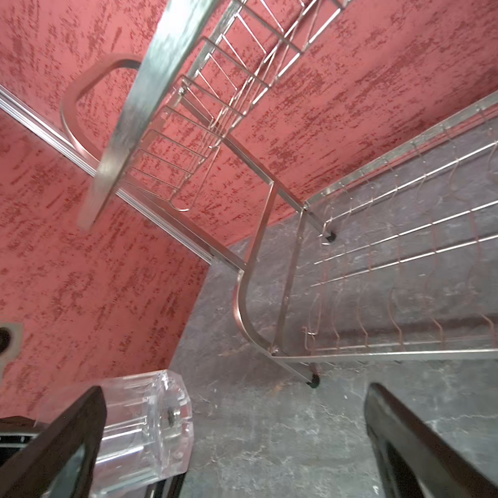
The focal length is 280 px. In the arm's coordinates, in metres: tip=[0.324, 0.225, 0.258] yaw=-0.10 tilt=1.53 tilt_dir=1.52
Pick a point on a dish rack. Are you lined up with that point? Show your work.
Dish rack: pixel (477, 260)
Going straight down, the gripper lands: below the image
Error right in the image ≈ 0.121 m
Error up in the image ≈ 0.186 m
Image right, in the arm's axes = (cos(yaw), sin(yaw)) = (cos(-0.10), sin(-0.10)) = (0.995, -0.100)
Image up, in the arm's axes = (-sin(yaw), cos(yaw)) = (0.100, 0.995)
Move = error right · image right + error up · image up = 0.121 · (0.995, -0.100) + 0.186 · (0.100, 0.995) = (0.139, 0.173) m
New position = tip + move = (0.324, 0.225) + (0.139, 0.173) = (0.463, 0.398) m
Distance to move = √(0.139² + 0.173²) = 0.222 m
Lined up (within 0.02 m)? 0.222 ≥ 0.02, so no
